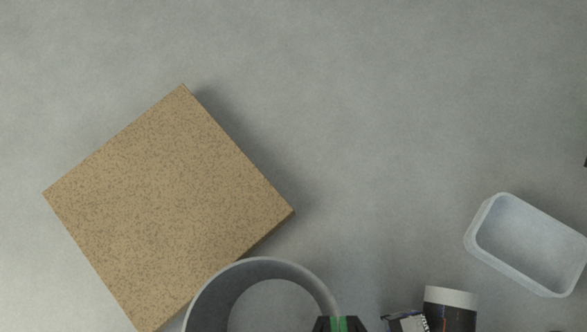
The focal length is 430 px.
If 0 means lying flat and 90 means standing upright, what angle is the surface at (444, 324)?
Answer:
23 degrees.
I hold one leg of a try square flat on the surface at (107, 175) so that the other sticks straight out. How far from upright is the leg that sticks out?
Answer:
0 degrees.
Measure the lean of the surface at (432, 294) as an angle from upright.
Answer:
33 degrees.
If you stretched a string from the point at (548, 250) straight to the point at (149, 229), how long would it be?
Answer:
41.4 cm.
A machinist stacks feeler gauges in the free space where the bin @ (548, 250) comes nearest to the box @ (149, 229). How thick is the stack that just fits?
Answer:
17.9 cm.
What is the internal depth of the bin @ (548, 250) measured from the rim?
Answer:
2.4 cm.
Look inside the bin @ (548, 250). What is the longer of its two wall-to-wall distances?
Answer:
9.7 cm.
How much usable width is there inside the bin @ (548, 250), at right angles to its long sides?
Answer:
6.2 cm.
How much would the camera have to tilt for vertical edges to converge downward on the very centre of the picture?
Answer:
16 degrees.
